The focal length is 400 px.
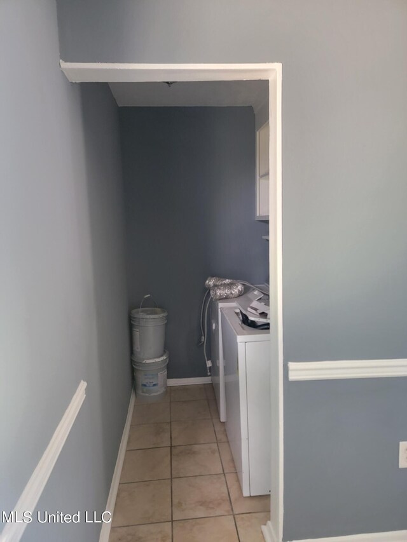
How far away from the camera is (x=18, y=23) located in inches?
38.8

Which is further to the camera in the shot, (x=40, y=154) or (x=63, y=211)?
(x=63, y=211)

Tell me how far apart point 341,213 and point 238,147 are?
1861 millimetres

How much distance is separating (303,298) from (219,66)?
908 millimetres

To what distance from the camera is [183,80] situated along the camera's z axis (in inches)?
57.7

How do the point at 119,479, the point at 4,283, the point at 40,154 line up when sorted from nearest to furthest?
the point at 4,283 < the point at 40,154 < the point at 119,479

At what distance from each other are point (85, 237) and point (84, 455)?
2.79 feet

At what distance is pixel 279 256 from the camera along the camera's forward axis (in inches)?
60.2

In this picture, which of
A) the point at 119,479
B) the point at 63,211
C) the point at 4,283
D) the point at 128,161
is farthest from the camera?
the point at 128,161

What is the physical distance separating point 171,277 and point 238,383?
1.43 metres

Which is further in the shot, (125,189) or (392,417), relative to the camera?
(125,189)

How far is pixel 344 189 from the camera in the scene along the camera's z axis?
152 centimetres

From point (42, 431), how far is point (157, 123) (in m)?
2.61

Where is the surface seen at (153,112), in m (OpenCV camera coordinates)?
(-0.39, -1.24, 3.11)

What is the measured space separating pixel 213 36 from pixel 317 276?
37.4 inches

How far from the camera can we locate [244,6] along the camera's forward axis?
4.55 feet

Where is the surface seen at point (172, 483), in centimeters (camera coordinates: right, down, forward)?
(-17, 116, 217)

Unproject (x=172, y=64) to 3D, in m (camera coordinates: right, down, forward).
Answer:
(-0.11, -0.72, 1.38)

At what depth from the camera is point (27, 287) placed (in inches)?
38.6

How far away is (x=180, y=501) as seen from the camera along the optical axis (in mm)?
2035

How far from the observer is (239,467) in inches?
83.4

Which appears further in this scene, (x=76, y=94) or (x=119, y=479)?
(x=119, y=479)

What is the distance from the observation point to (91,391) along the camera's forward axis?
5.50ft
